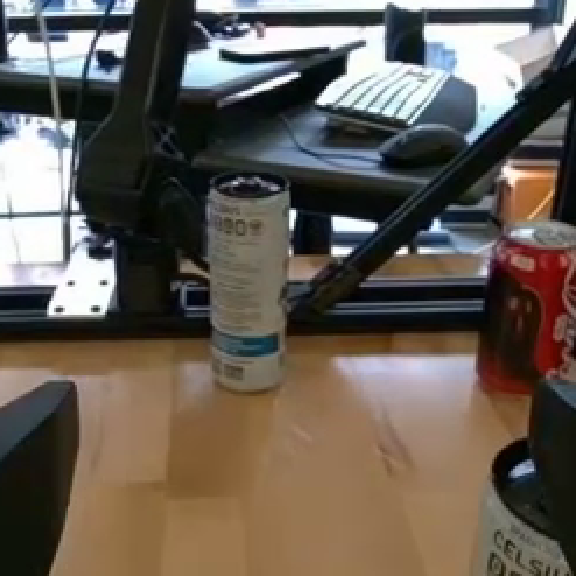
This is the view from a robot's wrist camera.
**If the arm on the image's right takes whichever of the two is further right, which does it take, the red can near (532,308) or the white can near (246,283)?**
The red can

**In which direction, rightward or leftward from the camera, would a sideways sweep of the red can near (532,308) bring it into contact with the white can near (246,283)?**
Leftward

